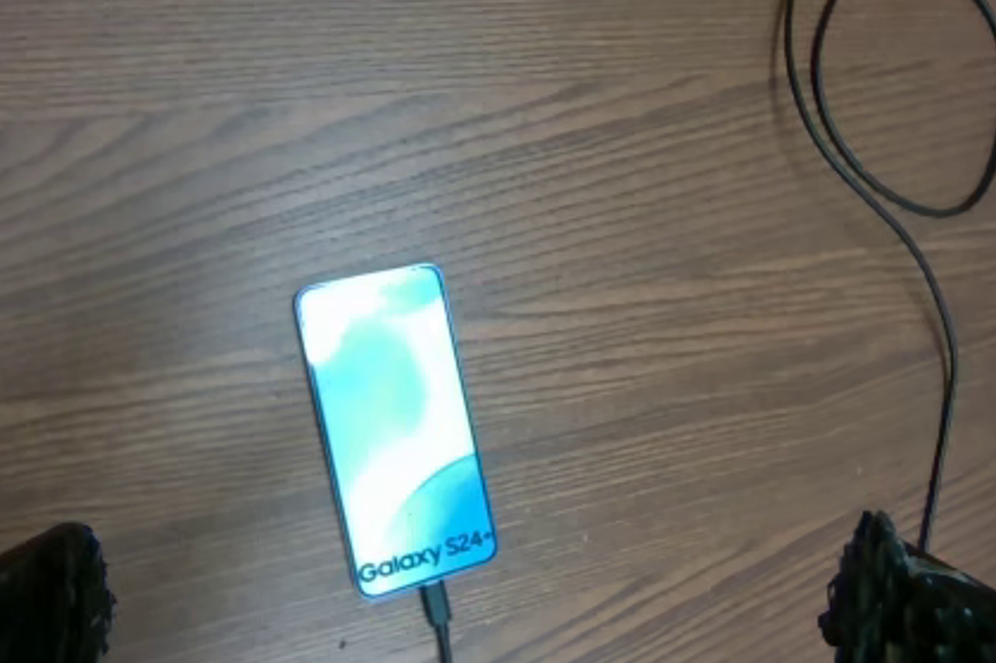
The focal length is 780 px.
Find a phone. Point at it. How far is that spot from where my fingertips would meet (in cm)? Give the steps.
Where the fingertips would meet: pixel (476, 569), depth ≈ 9.5 cm
Phone: pixel (374, 317), depth ≈ 38.9 cm
Forward = object depth - fingertip depth = 38.9 - 9.5 = 29.4 cm
Right of the fingertips ≈ -5.4 cm
Down from the fingertips ≈ -2.3 cm
Straight-line distance = sqrt(forward^2 + right^2 + down^2) = sqrt(29.4^2 + (-5.4)^2 + (-2.3)^2) = 30.0 cm
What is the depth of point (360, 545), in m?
0.381
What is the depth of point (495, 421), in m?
0.415
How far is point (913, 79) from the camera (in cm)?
52.9
